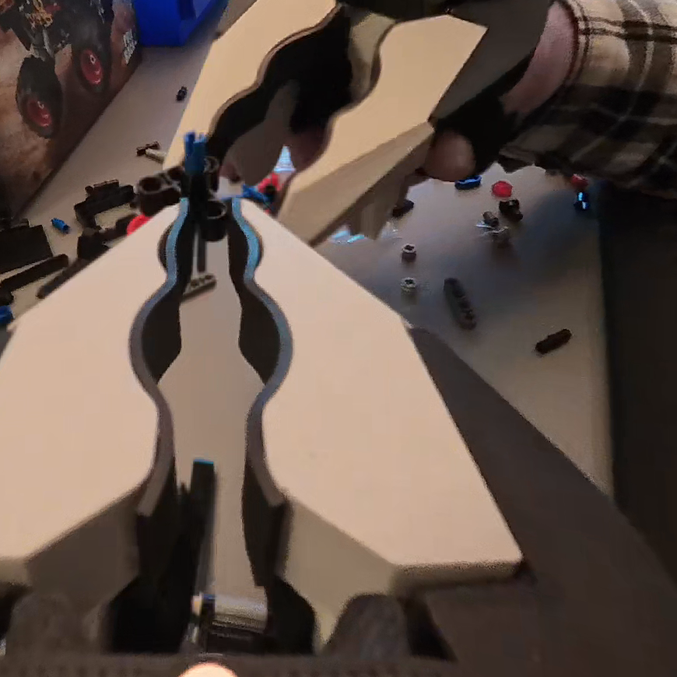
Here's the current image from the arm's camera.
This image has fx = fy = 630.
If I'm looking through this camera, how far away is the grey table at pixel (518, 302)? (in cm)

31.8

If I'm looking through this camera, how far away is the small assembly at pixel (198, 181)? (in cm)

13.4

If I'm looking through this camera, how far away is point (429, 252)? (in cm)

34.1

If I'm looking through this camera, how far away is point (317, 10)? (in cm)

19.3

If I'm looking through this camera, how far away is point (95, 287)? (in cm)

9.7

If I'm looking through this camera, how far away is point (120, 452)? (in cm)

7.3

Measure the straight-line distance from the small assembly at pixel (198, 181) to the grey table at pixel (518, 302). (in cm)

21.5

